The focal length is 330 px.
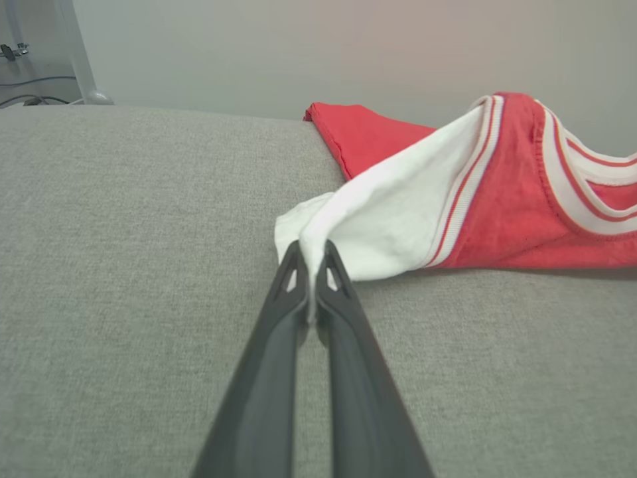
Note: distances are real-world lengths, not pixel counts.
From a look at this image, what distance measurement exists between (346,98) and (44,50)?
133.6 cm

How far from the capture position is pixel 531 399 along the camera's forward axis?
0.170 meters

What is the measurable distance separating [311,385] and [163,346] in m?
0.073

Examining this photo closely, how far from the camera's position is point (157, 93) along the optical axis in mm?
521

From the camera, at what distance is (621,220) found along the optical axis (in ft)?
0.706

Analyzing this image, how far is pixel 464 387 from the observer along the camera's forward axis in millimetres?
168

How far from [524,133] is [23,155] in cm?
34.7

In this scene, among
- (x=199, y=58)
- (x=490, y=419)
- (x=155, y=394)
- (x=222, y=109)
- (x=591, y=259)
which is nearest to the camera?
(x=155, y=394)

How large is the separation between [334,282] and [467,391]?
0.123m

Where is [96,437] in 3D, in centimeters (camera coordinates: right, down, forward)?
(-8.9, 8.0, 12.4)

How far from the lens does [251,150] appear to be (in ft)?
0.895

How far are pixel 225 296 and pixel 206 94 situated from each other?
469 millimetres

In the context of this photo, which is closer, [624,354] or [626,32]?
[624,354]

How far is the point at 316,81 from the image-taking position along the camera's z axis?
523 mm

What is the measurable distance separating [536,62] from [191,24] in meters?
0.542

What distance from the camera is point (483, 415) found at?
0.527 ft

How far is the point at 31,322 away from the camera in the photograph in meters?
0.146

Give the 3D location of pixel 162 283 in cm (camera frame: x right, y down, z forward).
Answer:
(-8.5, 2.4, 17.2)

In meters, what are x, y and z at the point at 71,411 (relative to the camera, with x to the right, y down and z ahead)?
(-0.103, 0.072, 0.128)

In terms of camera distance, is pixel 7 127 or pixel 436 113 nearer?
pixel 7 127

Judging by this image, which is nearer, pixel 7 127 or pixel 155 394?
pixel 155 394

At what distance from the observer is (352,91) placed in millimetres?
538

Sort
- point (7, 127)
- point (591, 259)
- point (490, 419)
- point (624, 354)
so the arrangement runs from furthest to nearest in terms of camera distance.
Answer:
point (7, 127) → point (591, 259) → point (624, 354) → point (490, 419)
